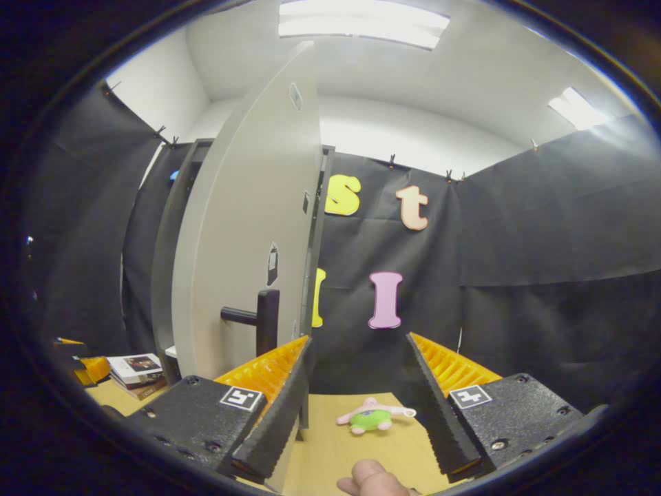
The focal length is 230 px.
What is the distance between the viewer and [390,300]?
3.253 feet

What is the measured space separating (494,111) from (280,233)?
2520 millimetres

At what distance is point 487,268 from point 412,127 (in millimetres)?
1384

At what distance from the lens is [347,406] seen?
69.8 cm

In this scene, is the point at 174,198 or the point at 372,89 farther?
the point at 372,89

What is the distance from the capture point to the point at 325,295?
97.2 centimetres

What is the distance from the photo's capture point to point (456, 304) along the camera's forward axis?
0.968 metres

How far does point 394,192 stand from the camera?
1180 millimetres

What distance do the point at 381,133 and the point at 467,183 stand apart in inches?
29.81

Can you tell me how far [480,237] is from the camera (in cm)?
94.0

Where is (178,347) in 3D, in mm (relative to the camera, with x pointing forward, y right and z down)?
(118, -115, 80)

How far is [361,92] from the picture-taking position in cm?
167.1

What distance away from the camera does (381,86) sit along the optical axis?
1.538 meters

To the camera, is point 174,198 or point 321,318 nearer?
point 174,198

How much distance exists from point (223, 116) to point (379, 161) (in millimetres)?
1434

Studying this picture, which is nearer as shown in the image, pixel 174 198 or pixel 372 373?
pixel 174 198

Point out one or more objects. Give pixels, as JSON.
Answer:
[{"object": "door", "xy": [242, 242]}]

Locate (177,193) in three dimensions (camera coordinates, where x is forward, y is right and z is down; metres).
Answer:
(0.510, -0.445, -0.177)
